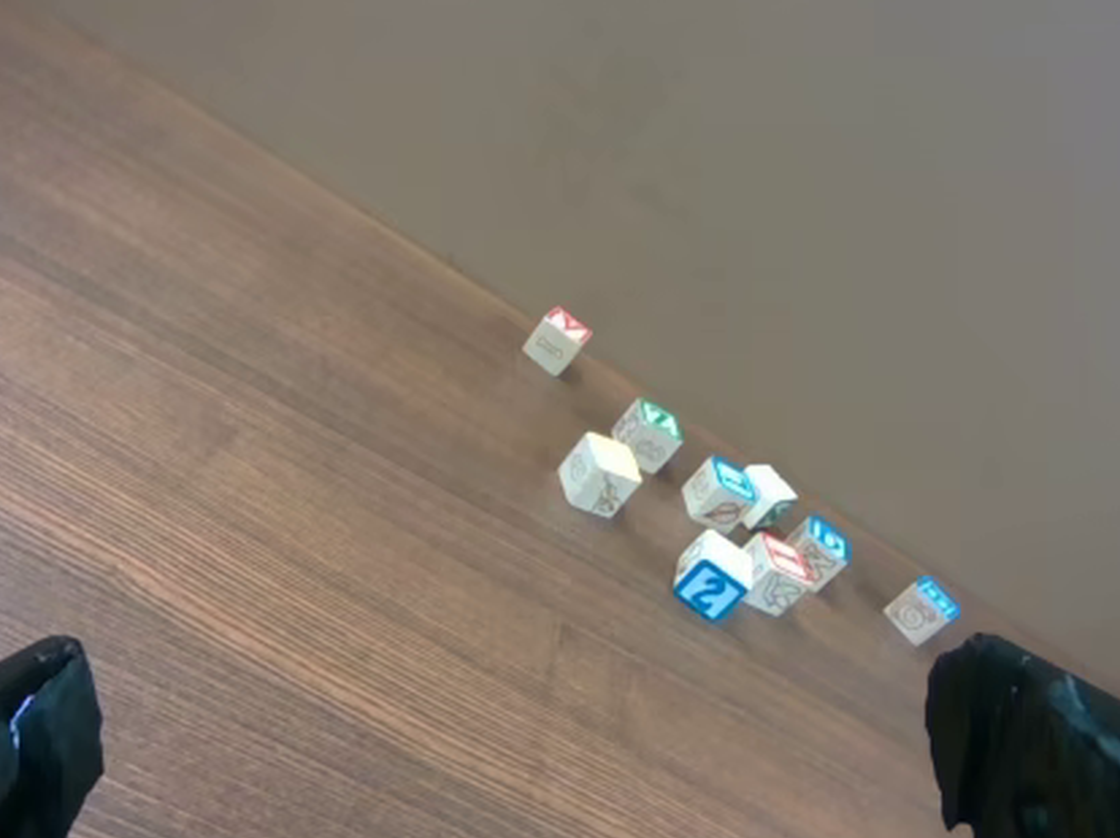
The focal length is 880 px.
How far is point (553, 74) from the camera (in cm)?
56.1
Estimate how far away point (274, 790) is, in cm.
25.7
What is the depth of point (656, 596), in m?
0.448
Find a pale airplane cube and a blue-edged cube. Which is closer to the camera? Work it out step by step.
Pale airplane cube: at (561, 333), depth ~ 57.1 cm
Blue-edged cube: at (710, 582), depth ~ 45.2 cm
Comparison: 45.2 < 57.1
Closer to the camera: blue-edged cube
